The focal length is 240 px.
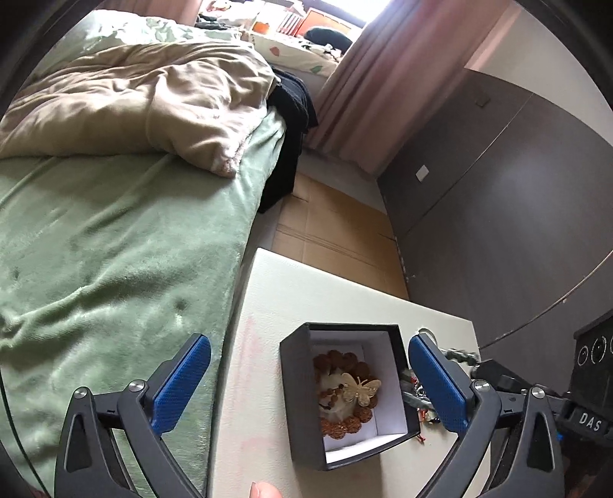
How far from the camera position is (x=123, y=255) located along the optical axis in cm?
18.3

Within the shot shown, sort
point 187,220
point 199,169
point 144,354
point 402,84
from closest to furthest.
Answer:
1. point 144,354
2. point 187,220
3. point 199,169
4. point 402,84

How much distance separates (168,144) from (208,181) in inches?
3.32

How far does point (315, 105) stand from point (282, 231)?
2.942 ft

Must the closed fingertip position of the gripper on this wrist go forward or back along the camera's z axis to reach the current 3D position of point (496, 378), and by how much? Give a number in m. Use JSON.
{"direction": "back", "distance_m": 0.031}

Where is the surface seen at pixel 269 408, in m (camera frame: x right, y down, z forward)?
(-0.033, 0.124, 0.176)

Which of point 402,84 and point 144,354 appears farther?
point 402,84

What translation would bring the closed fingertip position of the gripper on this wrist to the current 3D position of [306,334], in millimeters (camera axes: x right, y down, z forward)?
(-1, 16, 38)

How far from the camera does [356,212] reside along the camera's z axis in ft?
4.238

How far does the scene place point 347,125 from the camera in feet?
4.333

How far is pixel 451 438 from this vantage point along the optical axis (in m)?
0.224

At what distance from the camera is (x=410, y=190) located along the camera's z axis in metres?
1.279

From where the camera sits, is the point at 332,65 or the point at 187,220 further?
the point at 332,65

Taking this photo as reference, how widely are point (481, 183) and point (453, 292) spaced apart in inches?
19.85

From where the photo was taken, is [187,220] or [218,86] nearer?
[187,220]

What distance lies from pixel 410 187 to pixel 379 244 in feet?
1.462

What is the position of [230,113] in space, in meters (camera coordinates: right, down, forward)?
(-0.164, -0.322, 0.404)

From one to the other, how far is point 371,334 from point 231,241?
0.606 feet

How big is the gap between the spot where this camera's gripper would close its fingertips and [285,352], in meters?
0.082

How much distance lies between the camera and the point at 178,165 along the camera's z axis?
276mm

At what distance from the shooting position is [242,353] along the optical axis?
0.195 m

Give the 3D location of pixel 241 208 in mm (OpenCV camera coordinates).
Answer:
(-90, -78, 305)

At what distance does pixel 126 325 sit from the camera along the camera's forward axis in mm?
154

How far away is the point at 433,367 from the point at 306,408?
0.108 metres

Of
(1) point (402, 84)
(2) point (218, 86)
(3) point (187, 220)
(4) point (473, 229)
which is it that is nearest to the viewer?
(3) point (187, 220)

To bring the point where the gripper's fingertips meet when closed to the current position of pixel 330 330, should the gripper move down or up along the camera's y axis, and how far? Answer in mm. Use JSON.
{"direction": "down", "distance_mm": 20}

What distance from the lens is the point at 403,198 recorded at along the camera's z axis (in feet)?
4.361
